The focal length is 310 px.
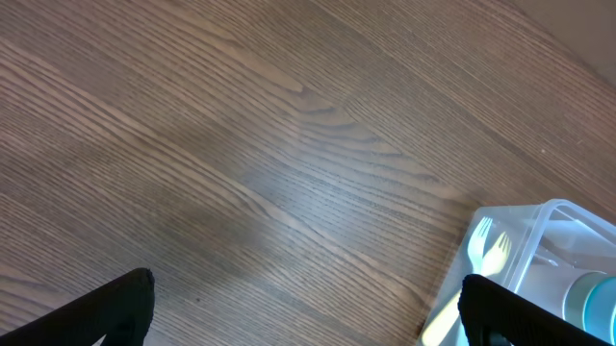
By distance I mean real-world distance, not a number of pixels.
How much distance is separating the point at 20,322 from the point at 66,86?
20.8 cm

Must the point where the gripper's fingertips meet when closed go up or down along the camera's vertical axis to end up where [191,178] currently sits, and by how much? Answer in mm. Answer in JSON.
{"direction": "up", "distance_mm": 30}

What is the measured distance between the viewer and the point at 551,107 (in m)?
0.402

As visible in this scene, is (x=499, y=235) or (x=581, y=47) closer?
(x=499, y=235)

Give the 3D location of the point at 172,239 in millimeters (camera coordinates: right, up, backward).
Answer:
(-129, -62, -294)

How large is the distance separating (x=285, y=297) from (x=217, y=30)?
27.9 centimetres

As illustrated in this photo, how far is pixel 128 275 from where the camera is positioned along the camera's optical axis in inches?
3.36

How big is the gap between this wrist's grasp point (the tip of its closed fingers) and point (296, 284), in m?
0.235

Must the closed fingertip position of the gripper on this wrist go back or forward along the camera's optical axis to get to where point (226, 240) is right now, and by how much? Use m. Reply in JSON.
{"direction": "forward", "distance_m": 0.209}

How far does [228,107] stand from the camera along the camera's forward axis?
0.312 metres

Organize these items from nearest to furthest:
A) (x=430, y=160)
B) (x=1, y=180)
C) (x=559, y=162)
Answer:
(x=1, y=180) < (x=430, y=160) < (x=559, y=162)

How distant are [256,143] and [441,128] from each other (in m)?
0.214

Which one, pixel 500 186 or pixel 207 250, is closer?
pixel 207 250

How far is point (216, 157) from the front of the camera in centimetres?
30.7

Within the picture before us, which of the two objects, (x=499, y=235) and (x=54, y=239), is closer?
(x=54, y=239)

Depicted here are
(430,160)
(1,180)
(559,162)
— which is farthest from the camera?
(559,162)

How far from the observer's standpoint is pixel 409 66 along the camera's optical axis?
0.360 m

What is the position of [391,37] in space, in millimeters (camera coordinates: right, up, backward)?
(94, 157, -357)

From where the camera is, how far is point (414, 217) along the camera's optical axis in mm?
350

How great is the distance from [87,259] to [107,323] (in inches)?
10.10

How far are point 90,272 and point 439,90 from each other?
40.6cm

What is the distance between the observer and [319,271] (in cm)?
32.2

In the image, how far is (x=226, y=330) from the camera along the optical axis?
299 mm

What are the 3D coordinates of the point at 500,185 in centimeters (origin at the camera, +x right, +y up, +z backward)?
(23.2, -1.4, -37.7)

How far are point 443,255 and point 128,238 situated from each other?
0.328 m

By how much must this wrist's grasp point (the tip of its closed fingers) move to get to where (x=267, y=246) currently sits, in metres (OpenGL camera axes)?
(-0.041, -0.038, -0.217)

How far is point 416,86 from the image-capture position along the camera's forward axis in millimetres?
360
